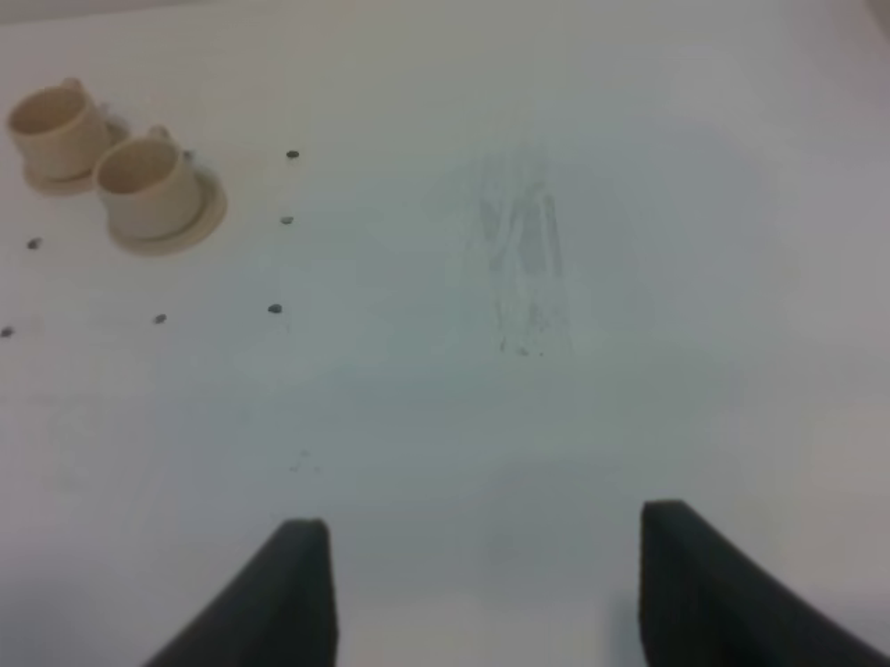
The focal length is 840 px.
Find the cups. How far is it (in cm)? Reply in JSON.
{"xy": [57, 132], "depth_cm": 54.6}
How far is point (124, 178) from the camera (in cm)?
53.3
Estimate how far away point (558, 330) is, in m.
0.463
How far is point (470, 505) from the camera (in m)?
0.402
